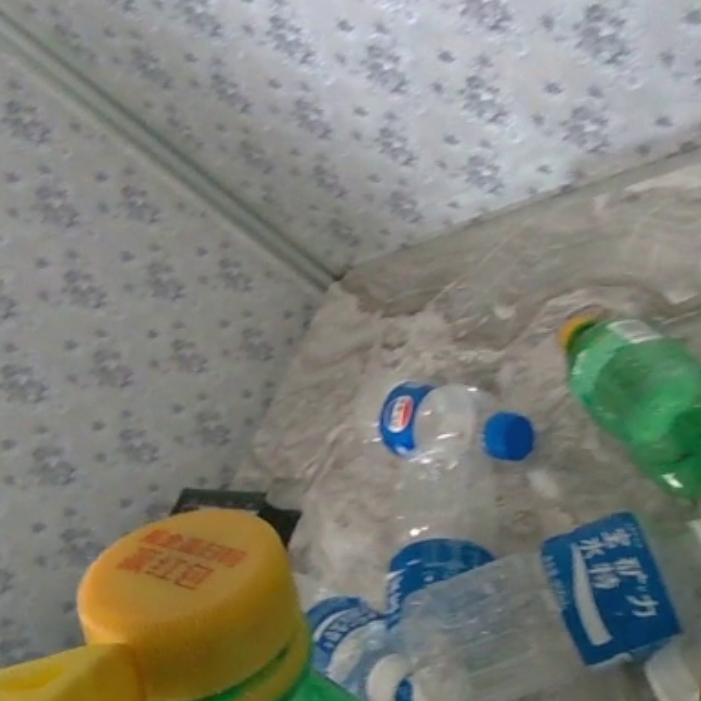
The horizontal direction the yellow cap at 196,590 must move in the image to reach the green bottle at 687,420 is right.
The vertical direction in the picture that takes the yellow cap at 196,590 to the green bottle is up.
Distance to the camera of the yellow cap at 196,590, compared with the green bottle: closer.
